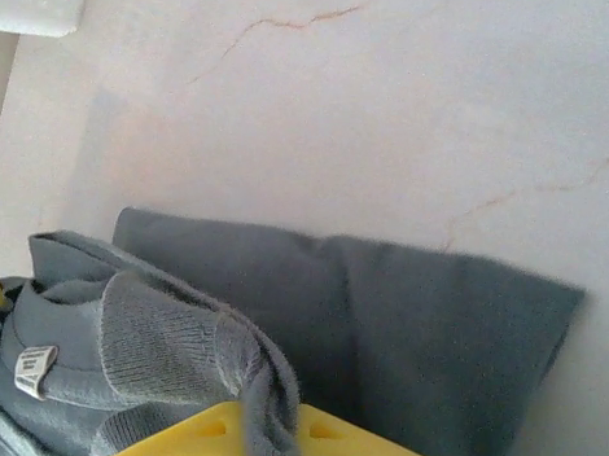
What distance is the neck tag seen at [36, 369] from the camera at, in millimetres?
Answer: 167
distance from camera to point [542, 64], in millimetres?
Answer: 161
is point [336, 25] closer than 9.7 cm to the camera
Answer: Nope
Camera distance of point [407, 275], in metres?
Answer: 0.176
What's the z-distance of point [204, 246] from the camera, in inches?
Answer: 9.8
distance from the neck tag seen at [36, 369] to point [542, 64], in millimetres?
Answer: 191
